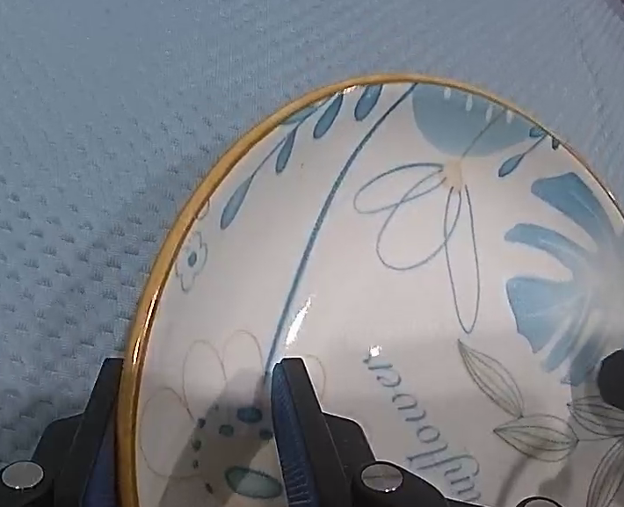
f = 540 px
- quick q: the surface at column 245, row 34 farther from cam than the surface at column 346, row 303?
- Yes.
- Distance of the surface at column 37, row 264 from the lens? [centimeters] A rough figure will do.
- 12 cm.
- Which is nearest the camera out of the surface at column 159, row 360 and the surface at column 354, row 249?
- The surface at column 159, row 360.
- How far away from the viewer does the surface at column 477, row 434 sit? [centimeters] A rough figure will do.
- 14 cm.
